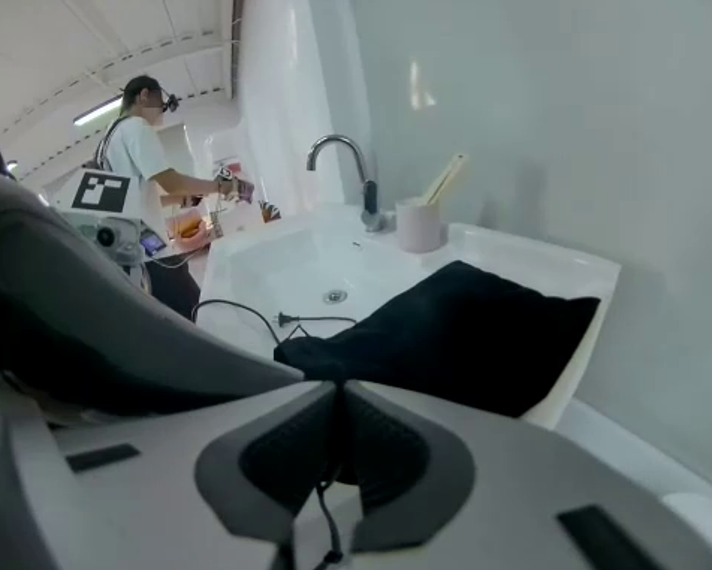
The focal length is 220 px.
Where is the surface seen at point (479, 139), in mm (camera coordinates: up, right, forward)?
(322, 286, 425)

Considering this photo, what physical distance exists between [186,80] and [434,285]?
4.30 meters

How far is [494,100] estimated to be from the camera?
35.1 cm

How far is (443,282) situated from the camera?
31.9 centimetres

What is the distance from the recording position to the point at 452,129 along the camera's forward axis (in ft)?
1.53

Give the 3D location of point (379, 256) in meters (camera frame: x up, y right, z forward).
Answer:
(0.064, 0.053, 0.508)

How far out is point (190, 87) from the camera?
2228 millimetres

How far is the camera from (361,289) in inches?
23.43

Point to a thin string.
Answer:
(334,552)

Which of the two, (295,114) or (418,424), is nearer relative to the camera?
(418,424)

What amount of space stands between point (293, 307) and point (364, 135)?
64.0 centimetres

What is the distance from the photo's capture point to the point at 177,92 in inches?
86.15

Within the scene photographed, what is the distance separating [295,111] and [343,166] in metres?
0.47

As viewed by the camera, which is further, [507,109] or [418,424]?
[507,109]

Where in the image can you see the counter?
[572,283]

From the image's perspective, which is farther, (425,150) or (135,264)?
(425,150)

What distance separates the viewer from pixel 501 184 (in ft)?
1.42

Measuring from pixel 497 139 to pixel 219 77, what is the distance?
4.12 metres

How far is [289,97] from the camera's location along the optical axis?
2.808 ft
